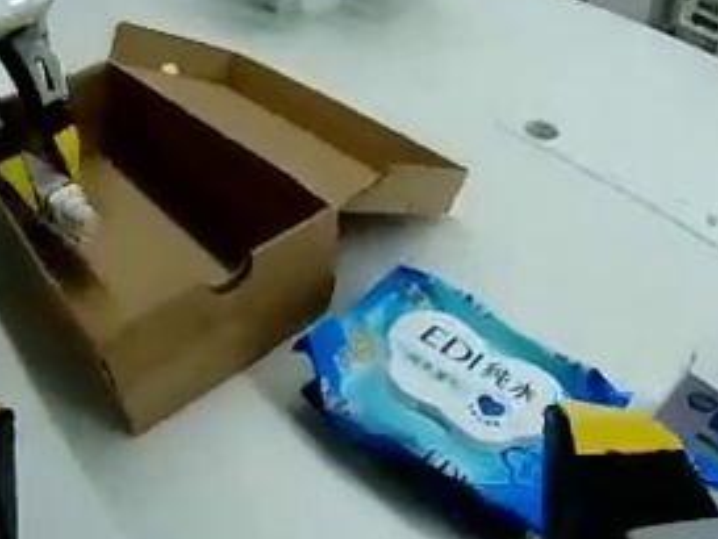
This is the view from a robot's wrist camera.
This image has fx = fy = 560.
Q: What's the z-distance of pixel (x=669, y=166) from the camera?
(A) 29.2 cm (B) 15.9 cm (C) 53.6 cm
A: C
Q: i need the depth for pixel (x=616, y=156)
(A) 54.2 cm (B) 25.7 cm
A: A
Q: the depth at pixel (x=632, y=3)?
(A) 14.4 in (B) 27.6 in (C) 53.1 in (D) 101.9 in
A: D
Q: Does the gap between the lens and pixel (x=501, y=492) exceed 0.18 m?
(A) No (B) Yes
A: B
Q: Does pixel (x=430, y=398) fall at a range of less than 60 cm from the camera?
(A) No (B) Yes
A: B
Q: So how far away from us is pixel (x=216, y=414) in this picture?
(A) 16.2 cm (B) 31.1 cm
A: B
